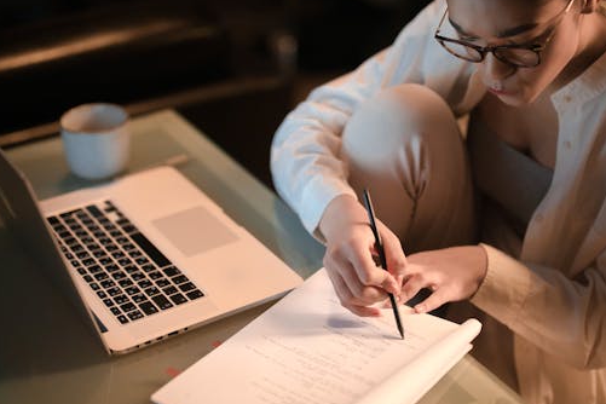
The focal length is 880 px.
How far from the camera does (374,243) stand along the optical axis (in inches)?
40.8

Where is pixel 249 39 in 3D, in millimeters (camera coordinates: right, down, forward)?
(-184, -563, 3051)

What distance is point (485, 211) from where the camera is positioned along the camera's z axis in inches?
55.2

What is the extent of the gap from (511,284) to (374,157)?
0.84 ft

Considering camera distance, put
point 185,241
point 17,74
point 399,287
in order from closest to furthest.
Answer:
point 399,287 < point 185,241 < point 17,74

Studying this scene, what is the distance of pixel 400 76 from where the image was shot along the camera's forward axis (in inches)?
52.3

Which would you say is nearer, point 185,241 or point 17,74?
point 185,241

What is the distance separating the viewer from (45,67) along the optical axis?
166 cm

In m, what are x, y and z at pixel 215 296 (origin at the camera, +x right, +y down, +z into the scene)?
(-0.11, 0.12, 1.08)

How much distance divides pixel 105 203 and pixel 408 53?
50 centimetres

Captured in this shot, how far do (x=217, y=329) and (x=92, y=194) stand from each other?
37 centimetres

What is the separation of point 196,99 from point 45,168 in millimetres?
486

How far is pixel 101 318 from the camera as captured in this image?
1.04m

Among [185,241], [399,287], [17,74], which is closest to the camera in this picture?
[399,287]

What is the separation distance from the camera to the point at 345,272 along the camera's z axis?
1.01m

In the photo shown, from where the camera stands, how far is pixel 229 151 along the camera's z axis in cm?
190

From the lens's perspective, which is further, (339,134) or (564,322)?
(339,134)

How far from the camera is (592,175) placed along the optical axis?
1146mm

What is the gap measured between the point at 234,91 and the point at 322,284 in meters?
0.85

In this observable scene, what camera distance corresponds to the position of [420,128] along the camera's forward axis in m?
1.20

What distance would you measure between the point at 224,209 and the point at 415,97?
316mm

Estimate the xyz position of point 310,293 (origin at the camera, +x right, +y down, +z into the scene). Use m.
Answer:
(0.01, 0.11, 1.05)

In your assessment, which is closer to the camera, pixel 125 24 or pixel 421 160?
pixel 421 160
